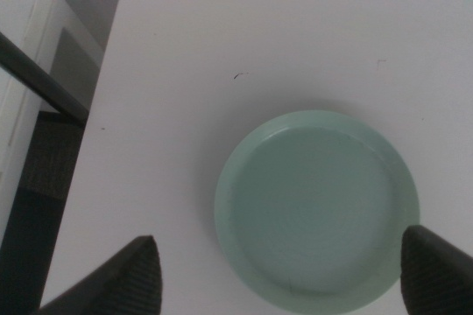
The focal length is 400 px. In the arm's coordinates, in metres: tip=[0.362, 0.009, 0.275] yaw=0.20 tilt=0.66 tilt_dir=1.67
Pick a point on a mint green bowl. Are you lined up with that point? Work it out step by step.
Mint green bowl: pixel (317, 206)
Going straight down, the gripper lands at: (259, 272)
Gap right in the picture ≈ 0.057 m
Gap up in the picture ≈ 0.059 m
Picture right, in the arm's axes = (cos(yaw), sin(yaw)) = (cos(0.20), sin(0.20)) = (0.980, 0.199)
Picture up, in the arm's axes = (-sin(yaw), cos(yaw)) = (-0.199, 0.980)
Move = gap right · picture right + gap up · picture up = 0.057 · (0.980, 0.199) + 0.059 · (-0.199, 0.980) = (0.044, 0.069) m
Goal = tip + move = (0.362, 0.009) + (0.044, 0.069) = (0.406, 0.078) m
Distance to move = √(0.044² + 0.069²) = 0.082 m
Lined up (within 0.02 m)? 0.082 ≥ 0.02, so no
